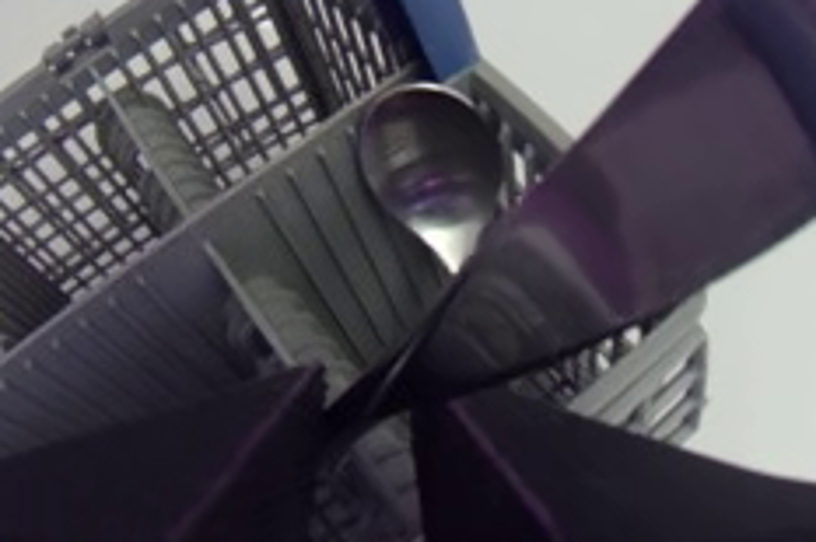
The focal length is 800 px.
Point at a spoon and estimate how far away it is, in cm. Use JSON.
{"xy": [429, 148], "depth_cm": 15.5}
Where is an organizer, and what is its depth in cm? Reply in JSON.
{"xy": [64, 323], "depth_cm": 14.9}
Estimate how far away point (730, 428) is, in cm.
20.9
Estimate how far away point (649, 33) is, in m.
0.30
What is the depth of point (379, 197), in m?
0.16
